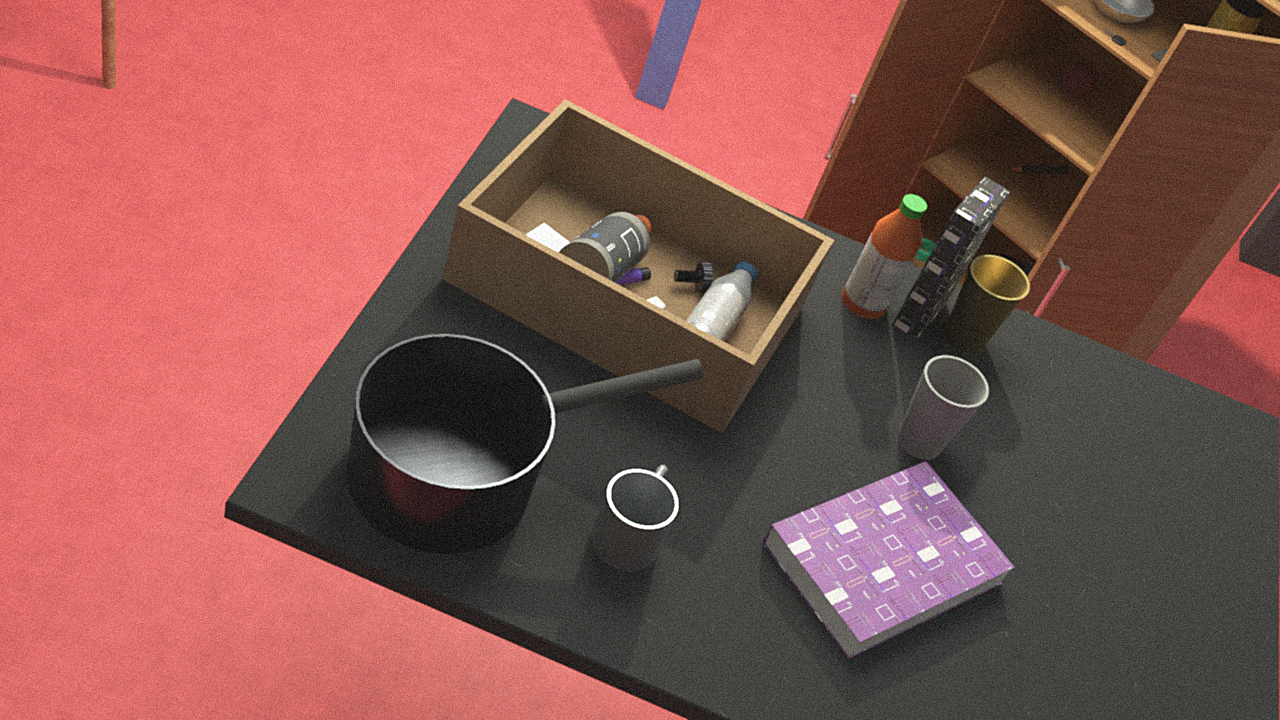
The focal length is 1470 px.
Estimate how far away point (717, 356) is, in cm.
162.8
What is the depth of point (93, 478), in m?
2.529
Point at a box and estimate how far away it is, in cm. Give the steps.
Position in the image: (951, 257)
Edge pixels: (906, 333), (993, 181)
Size in the image = sqrt((993 - 906)**2 + (333 - 181)**2) = 175 px
Physical size ~ 22.2 cm
Distance = focal length * physical size / size in the image = 1470 * 22.2 / 175 = 186.5 cm
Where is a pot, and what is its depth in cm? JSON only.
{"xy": [461, 438], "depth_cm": 159.1}
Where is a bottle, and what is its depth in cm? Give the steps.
Position in the image: (611, 245)
Edge pixels: (595, 225), (629, 268)
Size in the image = sqrt((629 - 595)**2 + (268 - 225)**2) = 55 px
Physical size ~ 6.5 cm
Distance = focal length * physical size / size in the image = 1470 * 6.5 / 55 = 173.7 cm
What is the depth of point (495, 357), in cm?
155.0
